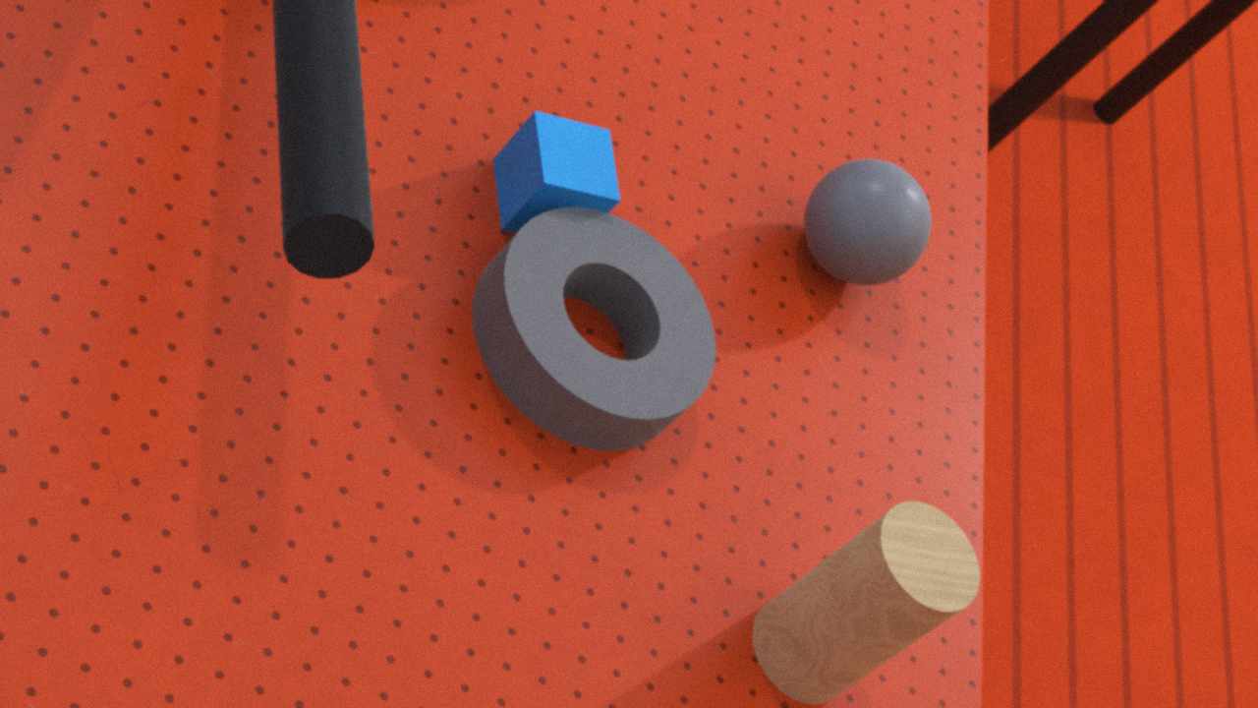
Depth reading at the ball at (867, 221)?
~0.760 m
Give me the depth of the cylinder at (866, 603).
~0.656 m
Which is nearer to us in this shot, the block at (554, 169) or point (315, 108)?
Point (315, 108)
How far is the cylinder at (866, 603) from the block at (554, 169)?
~0.155 m
